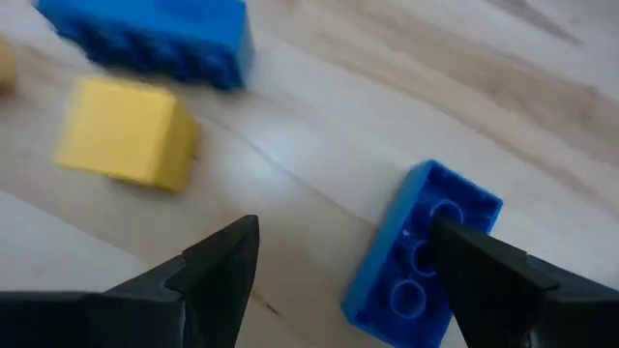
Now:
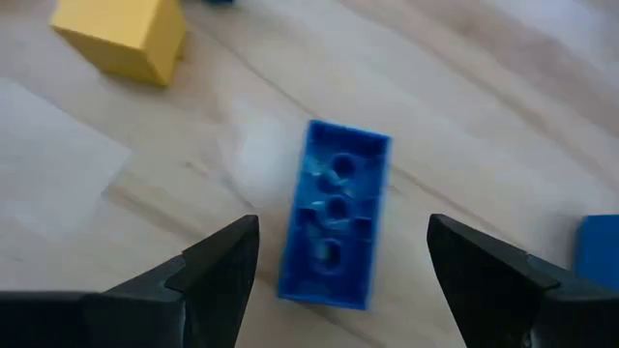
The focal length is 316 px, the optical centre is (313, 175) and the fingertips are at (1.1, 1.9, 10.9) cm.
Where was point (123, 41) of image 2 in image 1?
[127, 174]
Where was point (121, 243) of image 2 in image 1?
out of view
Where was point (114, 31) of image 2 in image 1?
[118, 162]
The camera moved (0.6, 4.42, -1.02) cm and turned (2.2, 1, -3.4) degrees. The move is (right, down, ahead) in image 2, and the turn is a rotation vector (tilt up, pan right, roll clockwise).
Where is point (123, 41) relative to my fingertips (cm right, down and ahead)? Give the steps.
Match in image 1: (127, 174)
Lens distortion: small
Without the rotation = (127, 174) rotated by (-2.2, -1, 3.4) degrees = (120, 175)
Shift in y = 175 - 41 = 134 px
Pixels from centre = 175 - 175 = 0 px
Depth = (focal length · move down - pixels from centre · move ahead) / shift = (316 · 4.42 - 0 · (-1.02)) / 134 = (1396.72 - 0) / 134 = 1396.72 / 134 = 10.4 cm
Right of the camera ≈ -6.4 cm
Down from the camera ≈ -4.5 cm
From the fingertips = (right, down, depth) - fingertips = (-6.4, -4.5, 10.4) - (1.1, 1.9, 10.9) = (-7.5, -6.4, -0.5) cm
If I closed now, would that point be between the fingertips? no
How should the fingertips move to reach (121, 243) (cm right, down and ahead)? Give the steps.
Match in image 1: out of view, so can't triangulate
Depth by eye ≈ 12.1 cm
Right of the camera = (x - centre x) · depth / focal length = (121 - 313) · 12.1 / 316 = -7.4 cm
Down from the camera = (y - centre y) · depth / focal length = (243 - 175) · 12.1 / 316 = 2.6 cm
From the fingertips = (right, down, depth) - fingertips = (-7.4, 2.6, 12.1) - (1.1, 1.9, 10.9) = (-8.5, 0.7, 1.2) cm
If I closed now, would that point be between the fingertips? no
